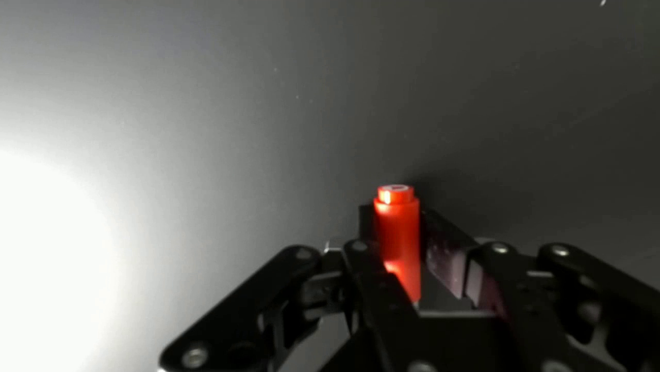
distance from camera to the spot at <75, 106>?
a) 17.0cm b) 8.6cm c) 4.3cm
a
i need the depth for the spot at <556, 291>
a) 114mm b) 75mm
a
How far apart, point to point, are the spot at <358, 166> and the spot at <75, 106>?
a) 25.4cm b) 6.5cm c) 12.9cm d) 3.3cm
c
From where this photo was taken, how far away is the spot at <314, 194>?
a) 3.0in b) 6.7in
b
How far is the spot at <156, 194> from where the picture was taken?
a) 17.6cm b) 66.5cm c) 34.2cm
a
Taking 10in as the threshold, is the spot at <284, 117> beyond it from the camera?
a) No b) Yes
a
